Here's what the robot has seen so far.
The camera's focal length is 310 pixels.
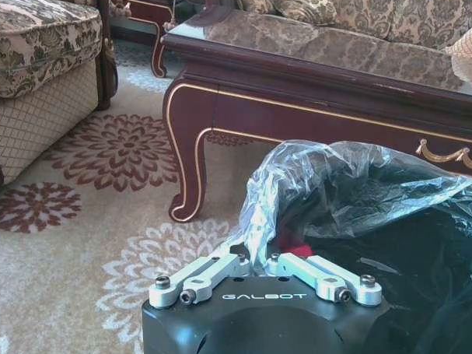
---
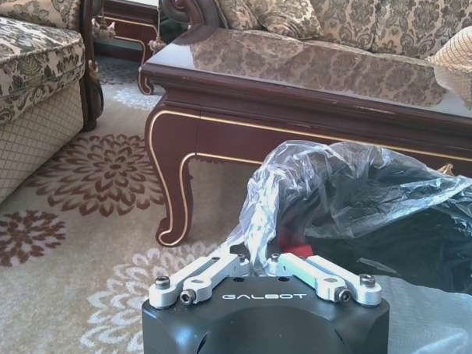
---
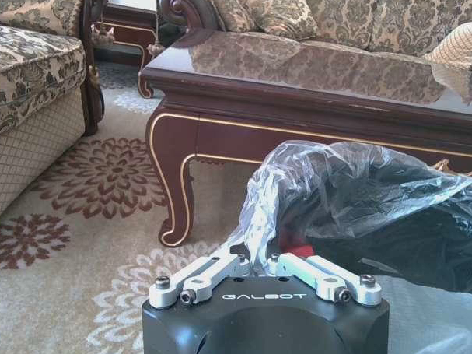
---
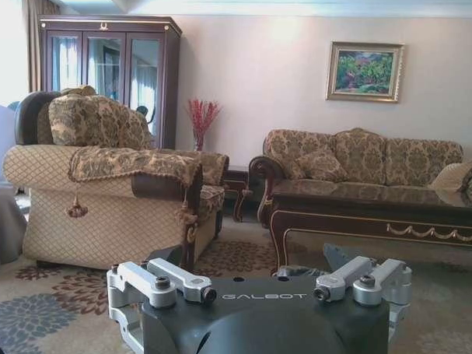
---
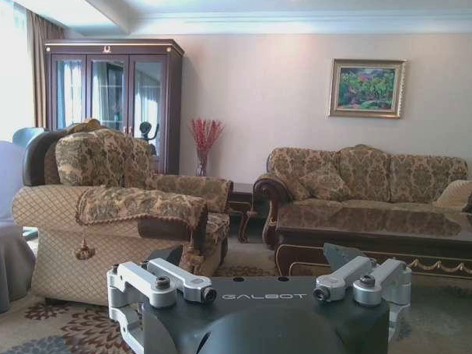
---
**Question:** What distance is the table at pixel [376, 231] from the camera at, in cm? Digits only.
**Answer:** 158.1

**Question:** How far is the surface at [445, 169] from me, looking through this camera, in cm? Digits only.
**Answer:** 304.3

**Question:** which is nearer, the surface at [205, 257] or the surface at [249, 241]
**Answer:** surface at [205, 257]

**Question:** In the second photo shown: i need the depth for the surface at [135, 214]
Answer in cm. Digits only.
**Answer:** 95.6

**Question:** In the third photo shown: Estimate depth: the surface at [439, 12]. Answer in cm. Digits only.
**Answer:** 206.0

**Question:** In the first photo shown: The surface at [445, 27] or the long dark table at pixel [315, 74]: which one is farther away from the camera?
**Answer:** surface at [445, 27]

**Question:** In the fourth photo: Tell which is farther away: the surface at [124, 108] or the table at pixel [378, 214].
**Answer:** surface at [124, 108]

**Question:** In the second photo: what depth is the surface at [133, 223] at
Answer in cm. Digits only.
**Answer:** 92.1

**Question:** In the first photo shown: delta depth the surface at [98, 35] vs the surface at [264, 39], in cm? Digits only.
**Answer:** 30.7

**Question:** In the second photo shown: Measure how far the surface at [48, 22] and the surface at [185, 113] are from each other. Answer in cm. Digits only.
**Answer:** 72.5

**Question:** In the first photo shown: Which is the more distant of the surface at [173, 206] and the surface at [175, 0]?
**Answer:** surface at [175, 0]

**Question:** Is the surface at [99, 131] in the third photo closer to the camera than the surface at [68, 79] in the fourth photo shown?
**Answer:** Yes

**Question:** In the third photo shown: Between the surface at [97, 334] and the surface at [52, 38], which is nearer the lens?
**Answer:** surface at [97, 334]

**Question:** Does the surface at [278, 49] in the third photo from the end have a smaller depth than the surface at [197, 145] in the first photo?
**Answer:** No

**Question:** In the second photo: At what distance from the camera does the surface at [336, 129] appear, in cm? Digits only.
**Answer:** 67.7

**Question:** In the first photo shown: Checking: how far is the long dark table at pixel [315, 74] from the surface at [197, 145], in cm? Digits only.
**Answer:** 31.3

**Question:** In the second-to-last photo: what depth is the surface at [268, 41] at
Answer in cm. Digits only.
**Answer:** 349.5

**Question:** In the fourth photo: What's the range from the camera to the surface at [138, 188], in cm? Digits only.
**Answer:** 135.0

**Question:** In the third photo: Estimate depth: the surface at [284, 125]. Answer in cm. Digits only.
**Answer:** 68.8

